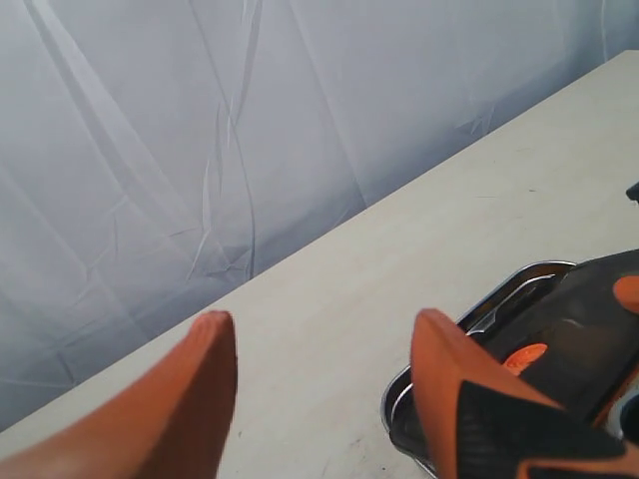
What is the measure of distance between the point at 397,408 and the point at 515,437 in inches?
13.33

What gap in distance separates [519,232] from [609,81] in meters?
0.449

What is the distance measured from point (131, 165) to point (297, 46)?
27.8cm

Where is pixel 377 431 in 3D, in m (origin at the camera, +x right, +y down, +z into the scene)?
(0.052, 0.187, 0.432)

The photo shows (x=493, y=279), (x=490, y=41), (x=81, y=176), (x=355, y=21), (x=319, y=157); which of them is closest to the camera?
(x=493, y=279)

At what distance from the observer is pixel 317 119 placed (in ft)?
2.441

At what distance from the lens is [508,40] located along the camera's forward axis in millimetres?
852

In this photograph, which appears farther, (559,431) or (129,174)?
(129,174)

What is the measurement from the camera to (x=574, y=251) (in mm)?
533

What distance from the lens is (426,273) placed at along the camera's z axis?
58.9cm

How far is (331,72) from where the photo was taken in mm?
727

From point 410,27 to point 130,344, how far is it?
63.4 centimetres

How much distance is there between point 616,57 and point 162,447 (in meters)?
1.104

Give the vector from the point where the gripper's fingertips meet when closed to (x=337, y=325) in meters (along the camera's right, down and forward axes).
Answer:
(0.021, 0.093, 0.446)

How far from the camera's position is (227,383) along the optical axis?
0.109m

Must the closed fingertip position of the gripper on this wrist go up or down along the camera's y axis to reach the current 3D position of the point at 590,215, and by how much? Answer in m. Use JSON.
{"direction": "up", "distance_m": 0.035}

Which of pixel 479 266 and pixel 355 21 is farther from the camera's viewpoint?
pixel 355 21

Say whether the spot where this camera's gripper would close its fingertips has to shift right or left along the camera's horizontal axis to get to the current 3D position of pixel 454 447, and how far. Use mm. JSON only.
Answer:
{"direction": "right", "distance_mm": 23}

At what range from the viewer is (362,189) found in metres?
0.830

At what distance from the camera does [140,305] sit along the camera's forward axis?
2.332 ft

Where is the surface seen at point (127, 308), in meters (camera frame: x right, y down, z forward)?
(-0.272, 0.130, 0.704)

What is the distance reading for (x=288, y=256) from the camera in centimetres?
81.0

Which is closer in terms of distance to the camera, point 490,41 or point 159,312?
point 159,312

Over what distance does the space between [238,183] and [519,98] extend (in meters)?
0.550

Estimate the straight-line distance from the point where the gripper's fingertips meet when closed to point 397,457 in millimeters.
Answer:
336

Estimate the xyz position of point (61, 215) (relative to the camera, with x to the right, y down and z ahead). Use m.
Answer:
(-0.325, -0.003, 0.627)

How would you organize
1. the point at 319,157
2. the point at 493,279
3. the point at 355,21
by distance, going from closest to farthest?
the point at 493,279 < the point at 355,21 < the point at 319,157
